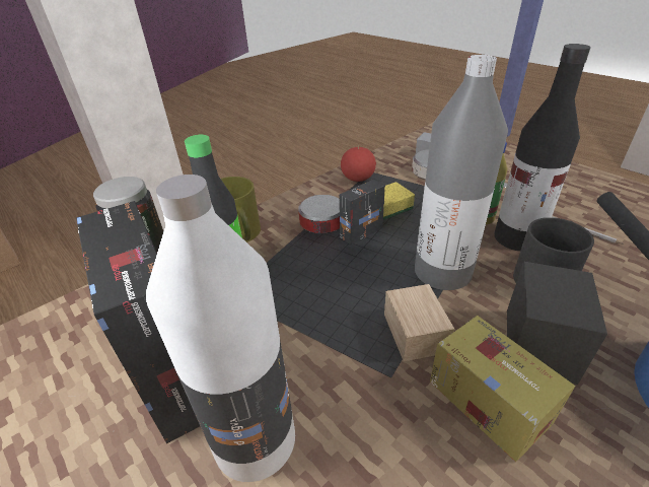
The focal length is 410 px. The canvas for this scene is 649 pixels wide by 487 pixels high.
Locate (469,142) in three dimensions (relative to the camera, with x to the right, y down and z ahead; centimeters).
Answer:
(16.4, -11.5, 46.5)

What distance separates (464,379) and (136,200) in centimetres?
47.7

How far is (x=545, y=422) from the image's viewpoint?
0.396 metres

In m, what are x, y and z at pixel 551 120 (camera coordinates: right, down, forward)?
(0.306, -0.166, 0.552)

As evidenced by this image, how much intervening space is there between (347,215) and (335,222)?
0.170ft

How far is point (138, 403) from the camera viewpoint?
48.1 cm

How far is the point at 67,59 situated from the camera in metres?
1.376

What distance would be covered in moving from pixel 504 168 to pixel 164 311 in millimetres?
592

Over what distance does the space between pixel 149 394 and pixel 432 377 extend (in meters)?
0.306

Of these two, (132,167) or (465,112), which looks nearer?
(465,112)

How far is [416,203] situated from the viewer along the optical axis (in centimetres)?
79.5

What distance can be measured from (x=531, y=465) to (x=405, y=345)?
170 millimetres

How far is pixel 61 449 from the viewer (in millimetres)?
441

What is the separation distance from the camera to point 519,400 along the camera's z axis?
387 mm

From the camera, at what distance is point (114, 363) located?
1.728ft

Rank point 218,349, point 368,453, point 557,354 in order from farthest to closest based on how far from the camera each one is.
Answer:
point 557,354 > point 368,453 > point 218,349

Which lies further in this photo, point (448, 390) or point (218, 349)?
point (448, 390)

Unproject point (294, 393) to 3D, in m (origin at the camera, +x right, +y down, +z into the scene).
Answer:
(-0.035, 0.176, 0.483)

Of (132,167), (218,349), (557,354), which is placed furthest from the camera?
(132,167)

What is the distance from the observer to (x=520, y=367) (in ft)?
1.361

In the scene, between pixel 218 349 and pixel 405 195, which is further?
pixel 405 195

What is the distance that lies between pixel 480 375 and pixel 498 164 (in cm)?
25.0

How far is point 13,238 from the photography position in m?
2.300
